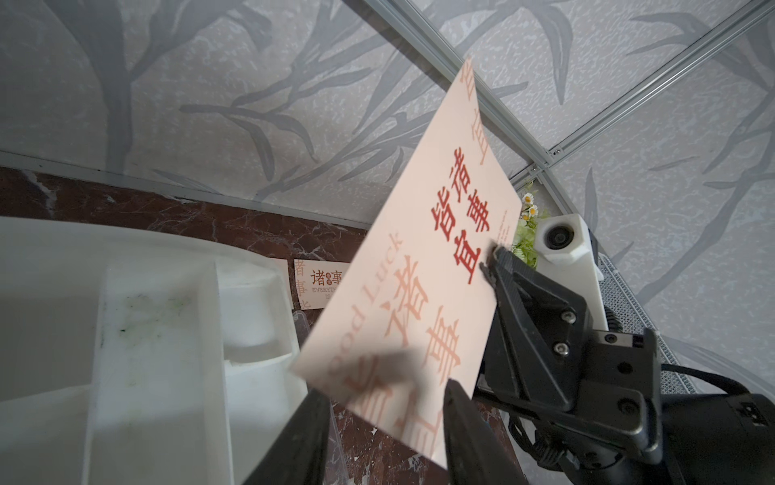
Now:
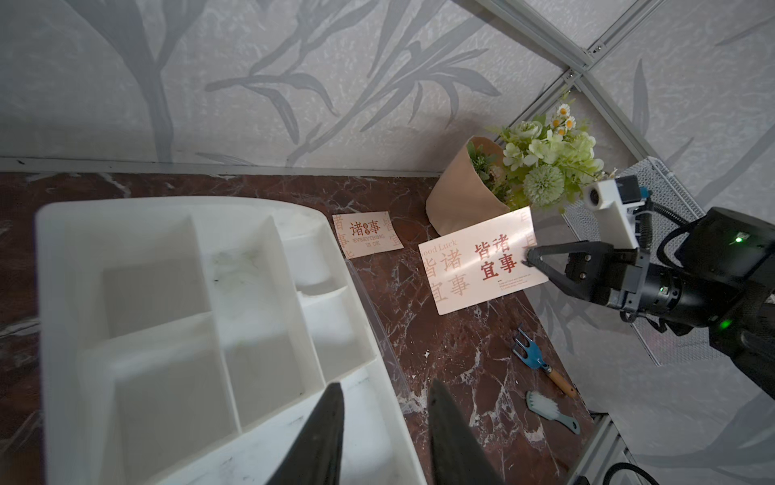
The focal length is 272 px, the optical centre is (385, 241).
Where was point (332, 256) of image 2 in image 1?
[280, 314]
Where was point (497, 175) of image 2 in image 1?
hidden
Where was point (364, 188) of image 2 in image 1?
[333, 236]
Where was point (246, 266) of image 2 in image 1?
[169, 316]
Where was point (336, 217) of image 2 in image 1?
[297, 262]
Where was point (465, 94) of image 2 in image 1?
hidden
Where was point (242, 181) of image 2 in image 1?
[200, 208]
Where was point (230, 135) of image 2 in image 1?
[197, 159]
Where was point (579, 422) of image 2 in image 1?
out of view
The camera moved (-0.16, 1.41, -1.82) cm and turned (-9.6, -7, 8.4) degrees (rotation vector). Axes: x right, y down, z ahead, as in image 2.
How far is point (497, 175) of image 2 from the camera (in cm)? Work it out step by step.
In image 1: hidden, so can't triangulate
Estimated depth ≈ 56.6 cm
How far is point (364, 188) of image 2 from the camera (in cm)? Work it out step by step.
In image 1: (333, 236)
Lens distortion: small
Corrected for the turn = (333, 236) rotated by (9.6, 7, -8.4) degrees = (363, 196)
Shift in y = 196 − 188 = 8 px, too small to triangulate
Estimated depth ≈ 63.4 cm
